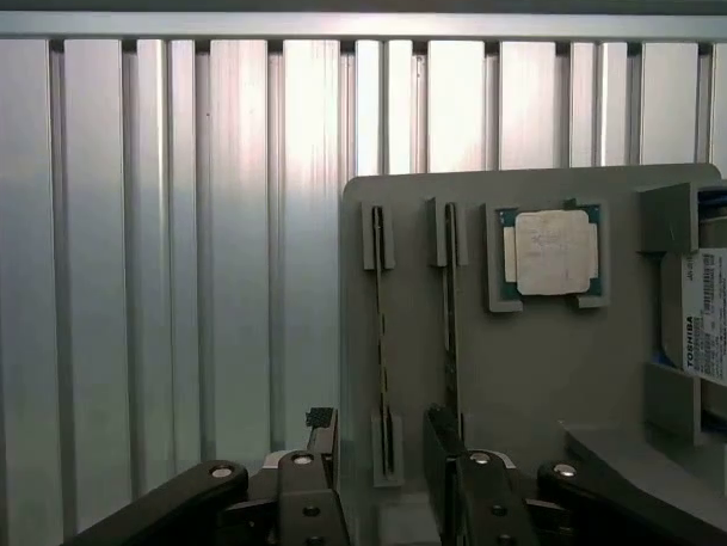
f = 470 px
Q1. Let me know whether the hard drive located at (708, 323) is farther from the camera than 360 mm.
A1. Nope.

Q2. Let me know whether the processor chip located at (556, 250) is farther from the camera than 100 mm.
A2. Yep.

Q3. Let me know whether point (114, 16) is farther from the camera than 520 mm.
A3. Nope.

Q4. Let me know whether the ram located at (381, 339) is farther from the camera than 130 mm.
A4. Yep.

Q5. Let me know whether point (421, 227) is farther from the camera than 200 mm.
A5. Yep.

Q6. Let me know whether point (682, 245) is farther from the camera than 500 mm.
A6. Nope.

